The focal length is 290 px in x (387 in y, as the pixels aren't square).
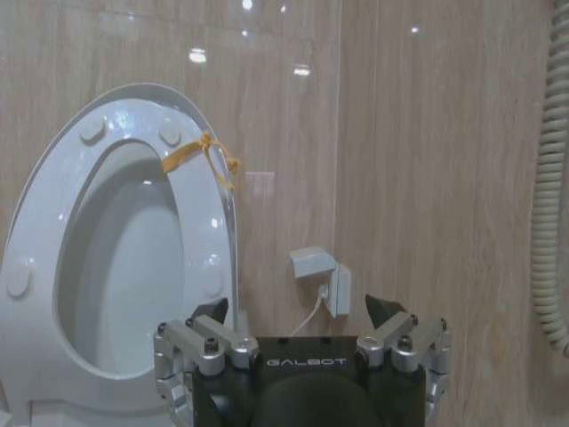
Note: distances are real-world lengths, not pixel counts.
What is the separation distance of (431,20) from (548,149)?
262 mm

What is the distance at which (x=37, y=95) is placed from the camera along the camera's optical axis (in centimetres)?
75.3

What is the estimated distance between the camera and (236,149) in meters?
0.85

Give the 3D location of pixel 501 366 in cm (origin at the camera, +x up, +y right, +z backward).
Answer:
(-12.1, 23.0, -30.6)

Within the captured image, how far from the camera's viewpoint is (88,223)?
0.51 m

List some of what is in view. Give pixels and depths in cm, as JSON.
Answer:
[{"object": "lid", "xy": [53, 178], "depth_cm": 47.8}]

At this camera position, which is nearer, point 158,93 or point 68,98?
point 158,93

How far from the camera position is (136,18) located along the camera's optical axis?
80.1 cm

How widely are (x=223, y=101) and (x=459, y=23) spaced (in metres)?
0.63

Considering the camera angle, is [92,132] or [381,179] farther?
[381,179]

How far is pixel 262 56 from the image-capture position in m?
0.86

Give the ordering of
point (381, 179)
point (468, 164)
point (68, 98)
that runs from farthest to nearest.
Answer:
point (68, 98)
point (381, 179)
point (468, 164)

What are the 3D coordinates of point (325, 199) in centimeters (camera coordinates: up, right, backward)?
(3.9, 11.5, -88.1)

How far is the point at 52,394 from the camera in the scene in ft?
1.40

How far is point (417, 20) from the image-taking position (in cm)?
49.2

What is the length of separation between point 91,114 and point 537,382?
0.67 m

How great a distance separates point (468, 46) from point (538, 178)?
0.17m

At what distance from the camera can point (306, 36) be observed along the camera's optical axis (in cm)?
88.0
